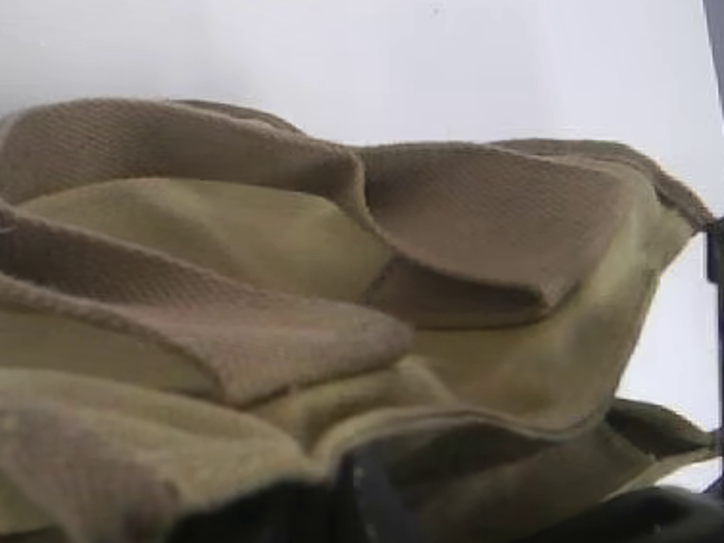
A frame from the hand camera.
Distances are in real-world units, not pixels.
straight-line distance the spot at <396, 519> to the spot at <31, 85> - 26.4 cm
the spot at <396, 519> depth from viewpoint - 9.8 cm
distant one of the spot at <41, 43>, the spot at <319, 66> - The spot at <319, 66>
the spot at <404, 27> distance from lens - 46.1 cm
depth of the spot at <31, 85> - 31.7 cm
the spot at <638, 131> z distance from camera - 62.3 cm
